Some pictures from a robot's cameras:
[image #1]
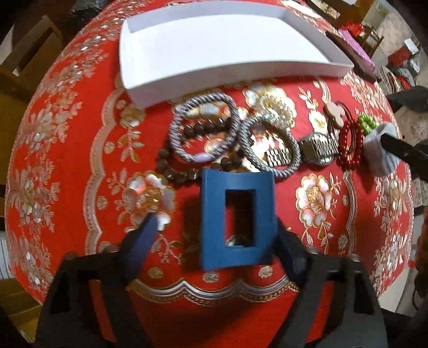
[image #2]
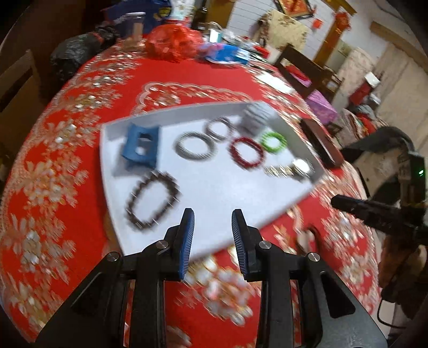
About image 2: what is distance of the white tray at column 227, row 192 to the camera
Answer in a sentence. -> From where the picture was taken, the white tray at column 227, row 192 is about 22.4 cm away.
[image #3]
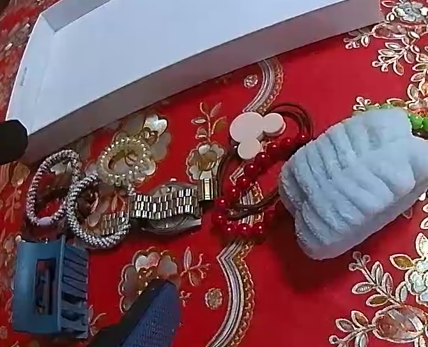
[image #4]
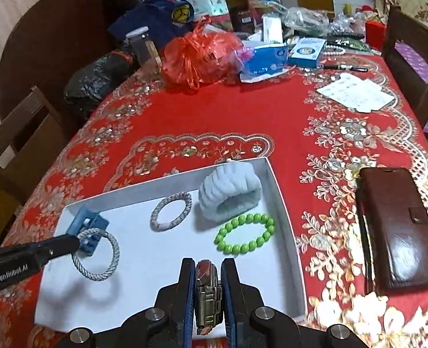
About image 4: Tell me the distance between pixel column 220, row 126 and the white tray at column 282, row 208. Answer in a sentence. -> The distance from pixel column 220, row 126 to the white tray at column 282, row 208 is 23.7 cm.
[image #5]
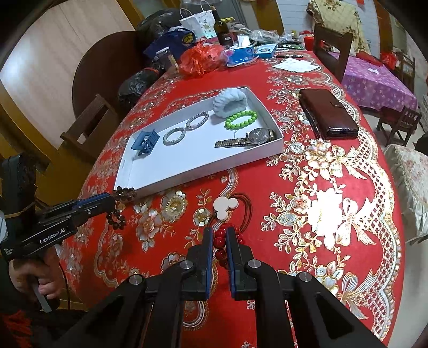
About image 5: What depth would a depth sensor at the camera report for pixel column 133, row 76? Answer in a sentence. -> Pixel column 133, row 76 has a depth from the camera of 77.6 cm.
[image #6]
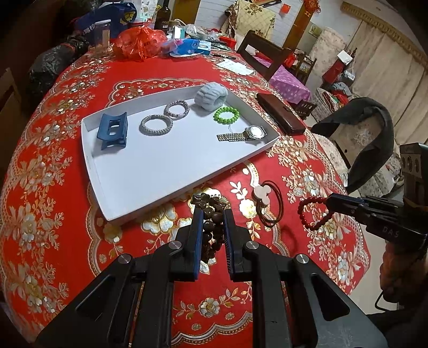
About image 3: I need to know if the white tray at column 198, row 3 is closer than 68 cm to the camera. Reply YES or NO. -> YES
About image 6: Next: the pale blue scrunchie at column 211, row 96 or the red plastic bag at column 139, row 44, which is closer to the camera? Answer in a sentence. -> Looking at the pale blue scrunchie at column 211, row 96 and the red plastic bag at column 139, row 44, what sits nearer the lens is the pale blue scrunchie.
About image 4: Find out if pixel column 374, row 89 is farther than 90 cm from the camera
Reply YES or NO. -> NO
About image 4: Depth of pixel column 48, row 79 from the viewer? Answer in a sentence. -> The scene depth at pixel column 48, row 79 is 90.2 cm.
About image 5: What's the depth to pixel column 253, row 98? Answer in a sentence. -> In camera coordinates, pixel column 253, row 98 has a depth of 32.2 cm.
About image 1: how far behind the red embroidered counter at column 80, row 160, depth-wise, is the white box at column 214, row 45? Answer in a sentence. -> The range offset of the white box at column 214, row 45 beyond the red embroidered counter at column 80, row 160 is 3.9 cm.
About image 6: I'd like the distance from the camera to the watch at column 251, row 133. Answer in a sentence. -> From the lens, the watch at column 251, row 133 is about 32.0 cm away.
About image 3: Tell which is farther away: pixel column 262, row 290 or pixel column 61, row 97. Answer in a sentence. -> Measured from the camera, the farther of pixel column 262, row 290 and pixel column 61, row 97 is pixel column 61, row 97.
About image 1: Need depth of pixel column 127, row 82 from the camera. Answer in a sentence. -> The depth of pixel column 127, row 82 is 11.4 cm.
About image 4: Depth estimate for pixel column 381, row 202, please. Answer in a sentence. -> Pixel column 381, row 202 lies at roughly 24.3 cm from the camera.
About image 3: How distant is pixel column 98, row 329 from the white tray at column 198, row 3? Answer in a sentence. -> The real-world distance between the white tray at column 198, row 3 and pixel column 98, row 329 is approximately 29.0 cm.
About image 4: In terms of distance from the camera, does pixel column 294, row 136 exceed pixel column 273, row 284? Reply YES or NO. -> YES
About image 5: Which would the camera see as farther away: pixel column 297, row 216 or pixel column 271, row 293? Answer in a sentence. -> When pixel column 297, row 216 and pixel column 271, row 293 are compared by camera distance, the farther is pixel column 297, row 216.
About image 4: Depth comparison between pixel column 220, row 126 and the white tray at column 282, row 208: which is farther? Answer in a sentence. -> Comparing the white tray at column 282, row 208 and pixel column 220, row 126, the more distant object is pixel column 220, row 126.
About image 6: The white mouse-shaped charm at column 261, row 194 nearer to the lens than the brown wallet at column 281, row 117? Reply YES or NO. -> YES
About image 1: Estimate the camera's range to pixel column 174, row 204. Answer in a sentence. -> Pixel column 174, row 204 sits 12.4 cm from the camera.
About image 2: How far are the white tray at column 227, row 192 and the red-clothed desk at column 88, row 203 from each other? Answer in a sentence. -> Measured in 3D, the distance from the white tray at column 227, row 192 to the red-clothed desk at column 88, row 203 is 19.1 cm.
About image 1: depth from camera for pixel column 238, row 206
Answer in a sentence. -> In camera coordinates, pixel column 238, row 206 has a depth of 12.6 cm.
